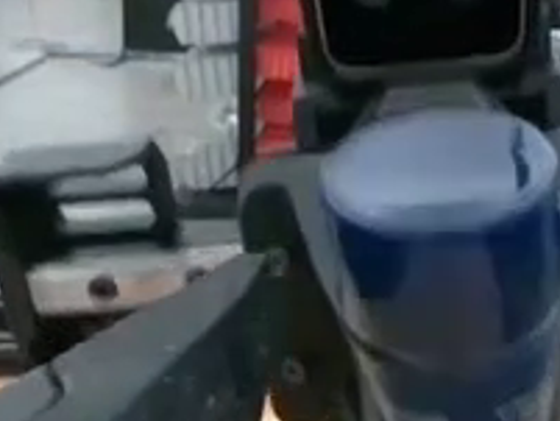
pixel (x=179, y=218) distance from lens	20.0cm
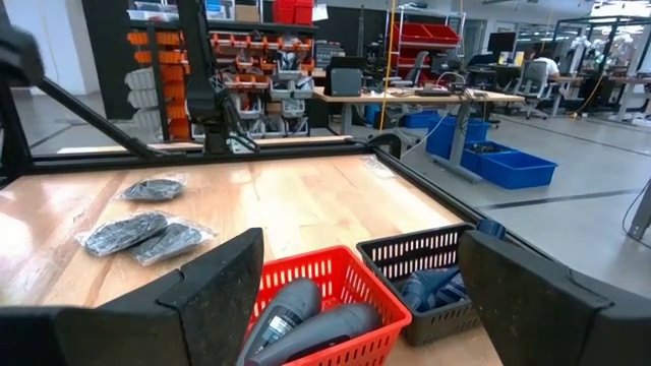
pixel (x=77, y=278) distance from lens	35.2cm
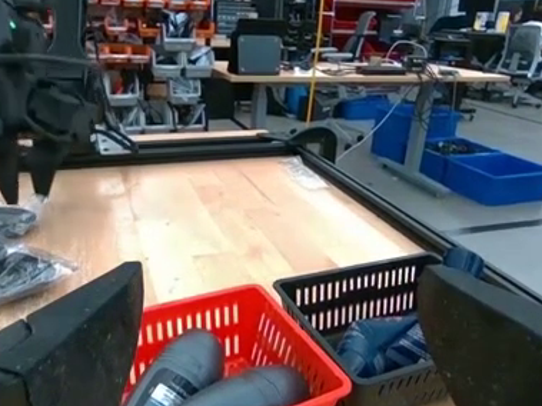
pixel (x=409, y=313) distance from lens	39.8cm
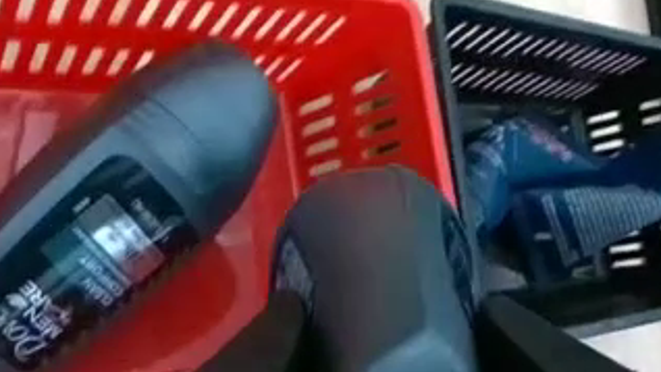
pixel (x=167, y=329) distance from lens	19.0cm
